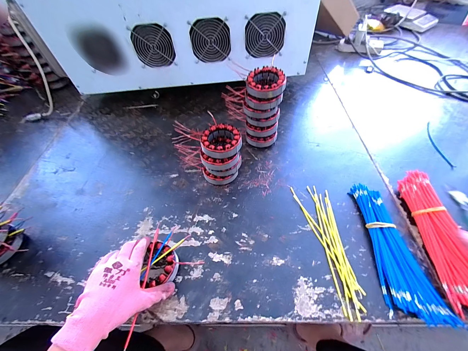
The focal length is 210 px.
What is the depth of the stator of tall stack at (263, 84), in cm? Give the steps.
Opposite edges: (245, 82), (285, 82)
Actual span ≈ 9.2 cm
Apparent span = 285 − 245 = 40 px
Distance = focal length × actual span / apparent span = 210 × 9.2 / 40 = 48.3 cm
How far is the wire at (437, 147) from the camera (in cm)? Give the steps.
Opposite edges: (426, 124), (453, 169)
Actual span ≈ 14.1 cm
Apparent span = √((453 − 426)² + (169 − 124)²) = 52 px
Distance = focal length × actual span / apparent span = 210 × 14.1 / 52 = 56.9 cm
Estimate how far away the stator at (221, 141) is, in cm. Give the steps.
Opposite edges: (200, 141), (242, 141)
Actual span ≈ 9.3 cm
Apparent span = 242 − 200 = 42 px
Distance = focal length × actual span / apparent span = 210 × 9.3 / 42 = 46.5 cm
